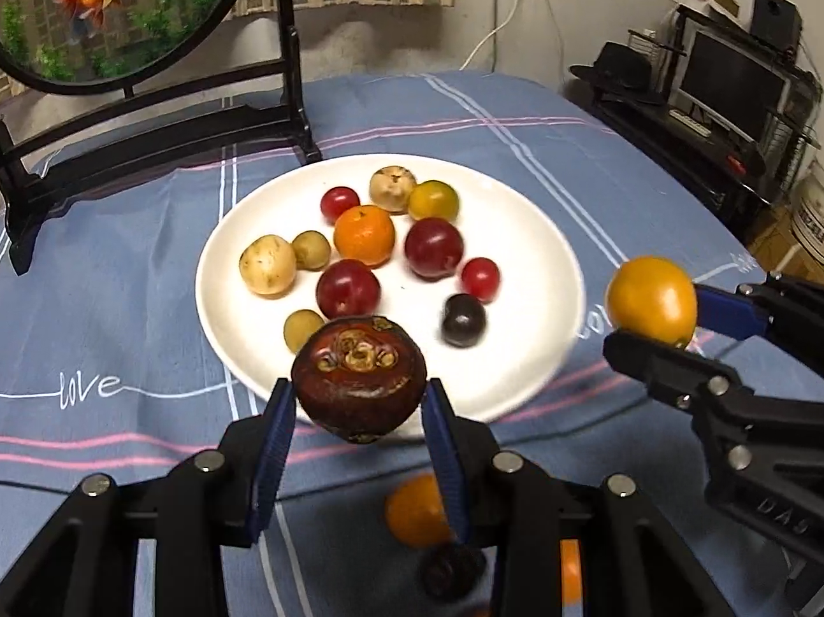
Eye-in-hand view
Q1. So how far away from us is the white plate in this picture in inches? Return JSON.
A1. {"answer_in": 9.3}

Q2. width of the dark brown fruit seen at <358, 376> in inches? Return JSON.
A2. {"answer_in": 1.5}

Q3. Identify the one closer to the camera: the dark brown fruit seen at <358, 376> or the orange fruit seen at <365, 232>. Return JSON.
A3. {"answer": "dark brown fruit"}

